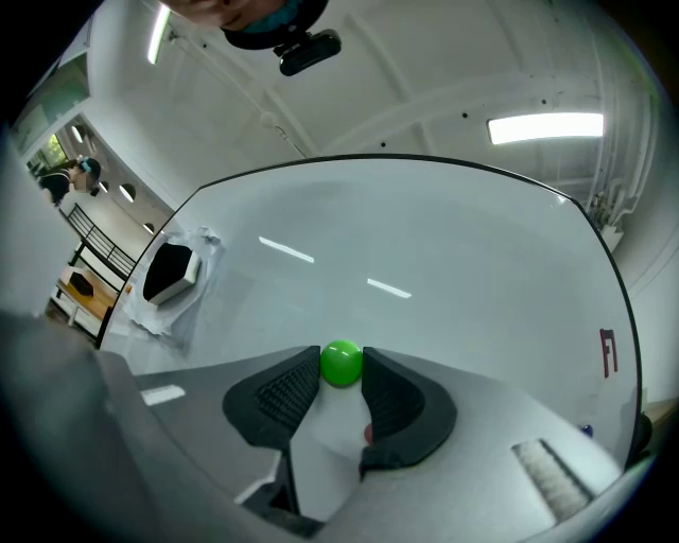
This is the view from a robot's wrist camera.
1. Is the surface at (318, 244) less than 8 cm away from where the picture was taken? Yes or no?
No
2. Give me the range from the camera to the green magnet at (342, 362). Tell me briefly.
Approximately 10.1 cm.
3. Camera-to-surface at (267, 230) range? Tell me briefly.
Roughly 20.2 cm from the viewpoint.
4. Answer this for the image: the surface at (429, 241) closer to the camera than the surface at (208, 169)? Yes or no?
Yes
